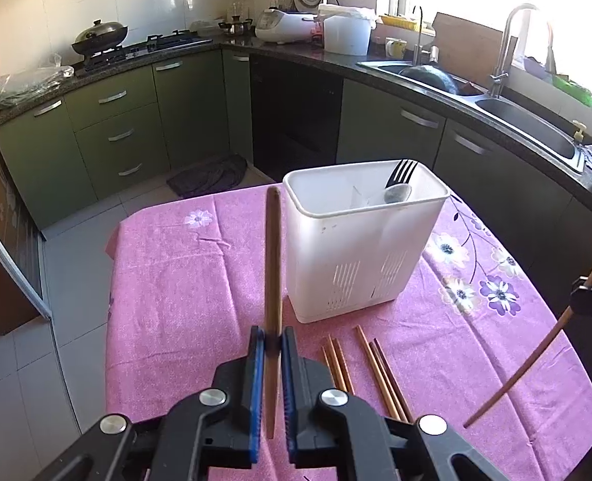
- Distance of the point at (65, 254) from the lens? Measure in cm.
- Seen from the camera, the point at (65, 254) lies at a depth of 133.9 centimetres.
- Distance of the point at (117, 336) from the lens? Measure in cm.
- Seen from the camera, the point at (117, 336) lies at a depth of 30.6 centimetres.
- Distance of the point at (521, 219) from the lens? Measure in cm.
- Seen from the camera, the point at (521, 219) lies at a depth of 68.4 centimetres.
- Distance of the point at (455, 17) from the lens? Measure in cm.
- Seen from the camera, the point at (455, 17) lies at a depth of 98.9 centimetres.
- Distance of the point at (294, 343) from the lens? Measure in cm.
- Seen from the camera, the point at (294, 343) lies at a depth of 10.6 centimetres.
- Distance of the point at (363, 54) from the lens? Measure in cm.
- Seen from the camera, the point at (363, 54) lies at a depth of 116.8 centimetres.
